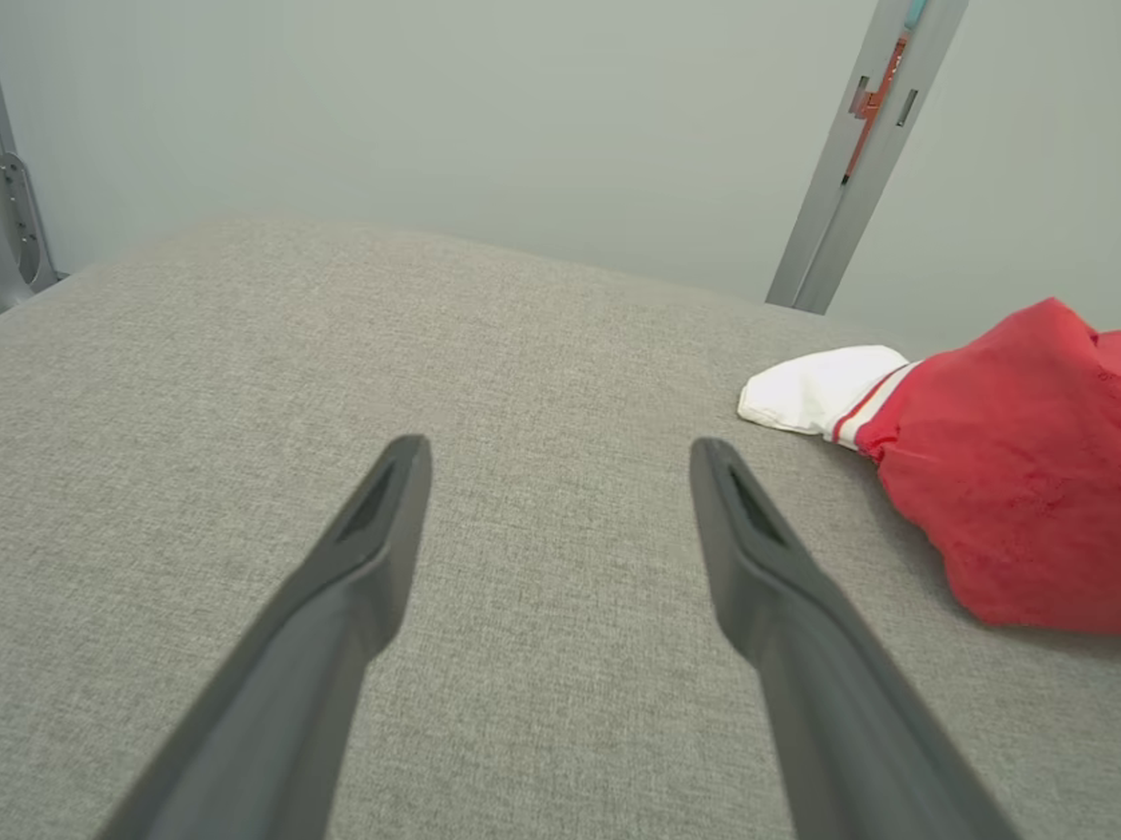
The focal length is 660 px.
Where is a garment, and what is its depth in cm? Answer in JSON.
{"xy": [1077, 486], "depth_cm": 21.9}
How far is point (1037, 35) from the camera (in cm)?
59.5
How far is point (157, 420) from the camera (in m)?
0.27
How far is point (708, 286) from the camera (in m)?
0.78
